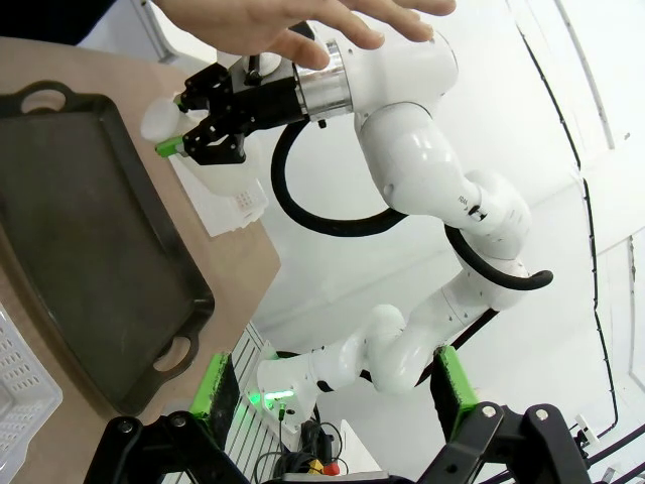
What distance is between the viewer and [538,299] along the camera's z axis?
1652 millimetres

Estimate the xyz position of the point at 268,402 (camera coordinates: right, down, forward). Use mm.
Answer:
(-134, 396, 869)

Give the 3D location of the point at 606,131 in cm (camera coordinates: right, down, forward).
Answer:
(140.1, -56.7, 135.2)

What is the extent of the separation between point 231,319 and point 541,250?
5.113 ft

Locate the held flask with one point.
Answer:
[201, 173]

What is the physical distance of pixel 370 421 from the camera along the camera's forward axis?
189.7 centimetres

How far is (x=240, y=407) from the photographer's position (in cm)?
77.8

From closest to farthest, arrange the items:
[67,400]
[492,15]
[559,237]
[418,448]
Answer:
[67,400]
[492,15]
[559,237]
[418,448]

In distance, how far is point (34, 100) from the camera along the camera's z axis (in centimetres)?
34.0

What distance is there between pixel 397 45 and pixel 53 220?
0.436 meters

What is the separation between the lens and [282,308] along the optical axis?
1.797 metres

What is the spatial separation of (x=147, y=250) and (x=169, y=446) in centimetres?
45.9

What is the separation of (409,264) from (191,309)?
1.275 meters

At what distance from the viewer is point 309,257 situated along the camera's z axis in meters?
1.682

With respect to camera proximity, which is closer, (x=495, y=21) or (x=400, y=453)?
(x=495, y=21)

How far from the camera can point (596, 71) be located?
1.264m

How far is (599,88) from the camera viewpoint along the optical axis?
1.290 meters

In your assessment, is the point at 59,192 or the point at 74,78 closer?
the point at 59,192
